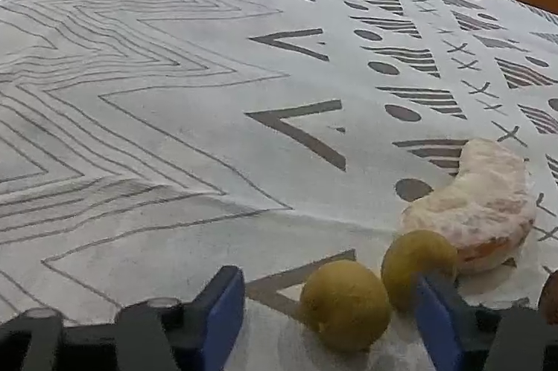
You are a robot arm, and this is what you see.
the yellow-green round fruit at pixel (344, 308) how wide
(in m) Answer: 0.027
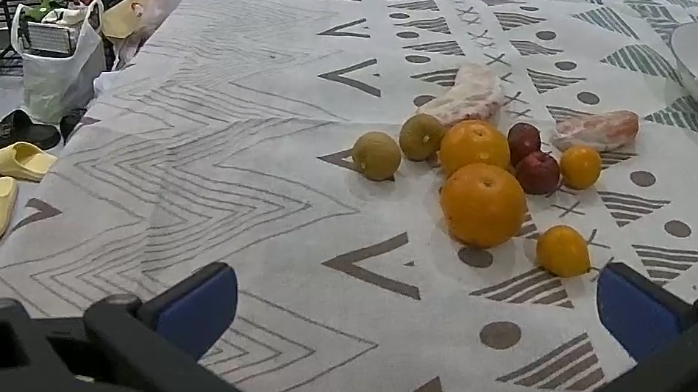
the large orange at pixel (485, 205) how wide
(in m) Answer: 0.040
